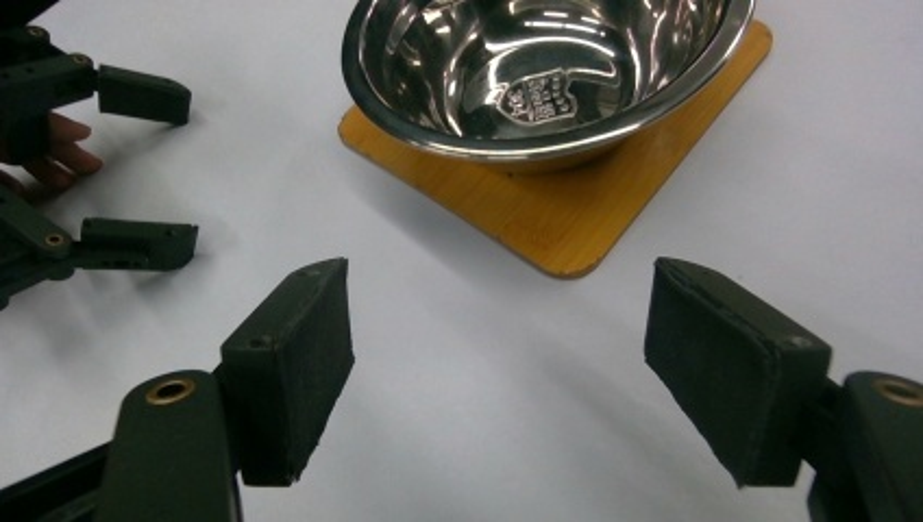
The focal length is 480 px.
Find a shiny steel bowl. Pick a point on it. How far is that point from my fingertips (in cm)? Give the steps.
Where the fingertips would meet: at (497, 288), depth ≈ 11.2 cm
Shiny steel bowl: at (508, 81), depth ≈ 20.7 cm
Forward = object depth - fingertip depth = 20.7 - 11.2 = 9.5 cm
Right of the fingertips ≈ 1.2 cm
Down from the fingertips ≈ -8.5 cm
Distance = √(forward² + right² + down²) = √(9.5² + 1.2² + (-8.5)²) = 12.8 cm
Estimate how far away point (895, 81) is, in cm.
17.0
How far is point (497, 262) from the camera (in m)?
0.175
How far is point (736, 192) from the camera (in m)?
0.165
